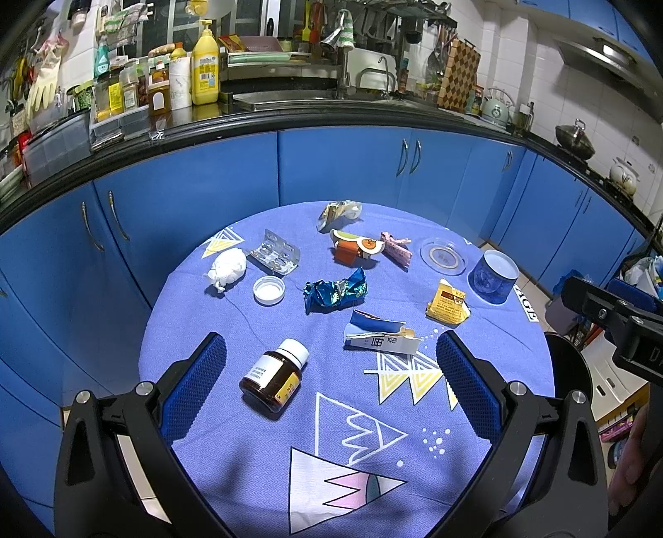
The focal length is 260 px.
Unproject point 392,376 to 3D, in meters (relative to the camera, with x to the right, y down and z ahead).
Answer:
(0.066, 0.119, 0.250)

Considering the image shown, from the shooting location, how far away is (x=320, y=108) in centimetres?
46.9

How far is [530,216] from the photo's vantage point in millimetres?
1180

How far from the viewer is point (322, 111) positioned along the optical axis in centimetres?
46.3

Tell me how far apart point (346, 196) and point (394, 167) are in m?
0.167

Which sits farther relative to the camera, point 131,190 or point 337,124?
point 337,124

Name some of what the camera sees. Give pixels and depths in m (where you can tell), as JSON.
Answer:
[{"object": "round table", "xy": [476, 469]}, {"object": "brown pill bottle", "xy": [274, 379], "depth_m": 0.197}]

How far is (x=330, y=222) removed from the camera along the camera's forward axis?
0.422m

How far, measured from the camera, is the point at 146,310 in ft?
1.653

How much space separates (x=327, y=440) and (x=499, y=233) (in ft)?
5.640

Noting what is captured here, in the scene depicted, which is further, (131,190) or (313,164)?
(313,164)

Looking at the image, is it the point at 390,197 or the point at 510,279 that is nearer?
the point at 510,279

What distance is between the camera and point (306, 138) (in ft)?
1.553

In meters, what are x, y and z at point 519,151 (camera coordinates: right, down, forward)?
(1.041, -0.628, 1.013)

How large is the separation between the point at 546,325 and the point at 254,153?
1.591 metres

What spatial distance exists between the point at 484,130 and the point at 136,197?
43.19 inches

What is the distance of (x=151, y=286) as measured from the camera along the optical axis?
1.574ft

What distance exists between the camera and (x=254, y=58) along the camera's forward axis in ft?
1.837
